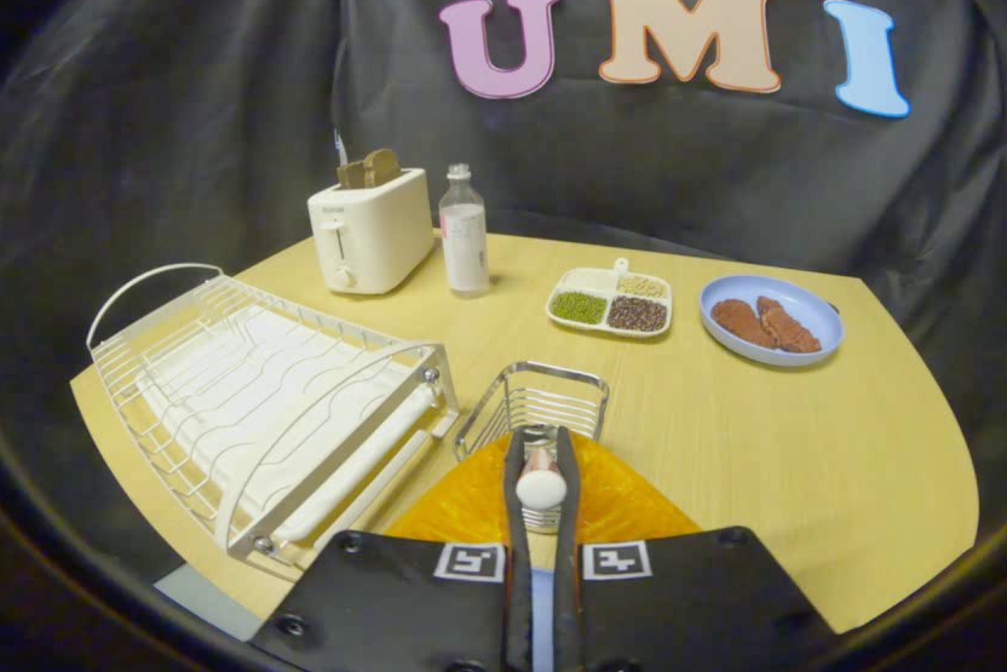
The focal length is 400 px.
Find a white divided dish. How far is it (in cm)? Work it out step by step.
Position in the image: (593, 281)
Edge pixels: (555, 287), (671, 303)
Size in pixels = √((671 - 555)² + (303 - 287)²) = 117 px
True size ≈ 15.4 cm
Depth = focal length × true size / size in pixels = 400 × 15.4 / 117 = 52.6 cm
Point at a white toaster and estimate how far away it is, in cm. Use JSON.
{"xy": [373, 233], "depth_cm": 50.1}
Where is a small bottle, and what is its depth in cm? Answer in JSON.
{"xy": [465, 235], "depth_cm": 49.6}
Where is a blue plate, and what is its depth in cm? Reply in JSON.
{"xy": [744, 287], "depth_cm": 49.4}
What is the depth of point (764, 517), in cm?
20.8
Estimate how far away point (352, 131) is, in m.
0.920
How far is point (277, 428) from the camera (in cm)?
28.0
